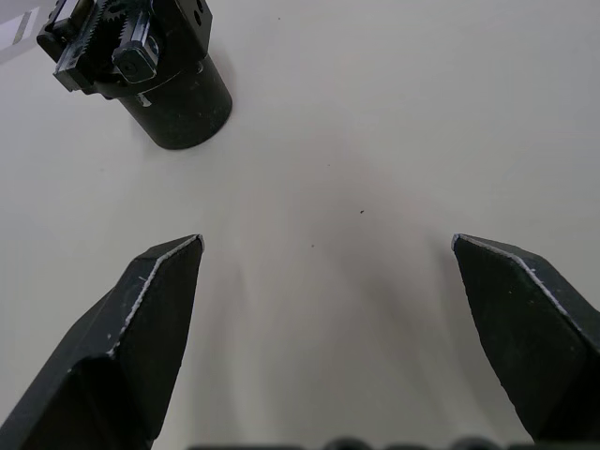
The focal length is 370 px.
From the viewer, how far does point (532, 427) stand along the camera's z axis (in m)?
0.07

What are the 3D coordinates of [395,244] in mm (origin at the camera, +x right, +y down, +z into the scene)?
(32, 7, 123)

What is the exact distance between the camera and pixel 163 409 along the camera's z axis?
2.77 inches

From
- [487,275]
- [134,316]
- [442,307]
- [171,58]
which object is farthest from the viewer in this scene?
[171,58]

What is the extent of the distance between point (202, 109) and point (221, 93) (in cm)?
1.5

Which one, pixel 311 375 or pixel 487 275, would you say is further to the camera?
pixel 311 375

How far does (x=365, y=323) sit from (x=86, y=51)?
132 mm

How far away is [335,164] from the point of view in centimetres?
15.0

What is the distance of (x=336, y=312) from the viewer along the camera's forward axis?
11.7 cm

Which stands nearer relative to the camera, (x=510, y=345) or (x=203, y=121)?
(x=510, y=345)

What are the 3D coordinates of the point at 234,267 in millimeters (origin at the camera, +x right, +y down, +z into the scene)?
(-24, 17, 138)

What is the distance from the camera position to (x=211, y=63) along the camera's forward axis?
0.579ft

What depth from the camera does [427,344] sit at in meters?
0.10

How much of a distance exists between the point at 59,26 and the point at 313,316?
0.14 m

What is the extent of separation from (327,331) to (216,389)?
0.04 m

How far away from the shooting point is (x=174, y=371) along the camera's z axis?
77 mm

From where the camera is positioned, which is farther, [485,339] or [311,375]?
[311,375]

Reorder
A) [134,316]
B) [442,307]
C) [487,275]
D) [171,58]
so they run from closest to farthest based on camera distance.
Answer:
1. [134,316]
2. [487,275]
3. [442,307]
4. [171,58]

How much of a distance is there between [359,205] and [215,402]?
8.2cm

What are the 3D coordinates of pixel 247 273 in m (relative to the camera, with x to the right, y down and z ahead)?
(-0.019, 0.018, 0.134)

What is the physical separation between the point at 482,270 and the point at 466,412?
3.8cm

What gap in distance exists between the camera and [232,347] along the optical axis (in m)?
0.12

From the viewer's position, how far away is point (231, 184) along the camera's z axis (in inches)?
6.52
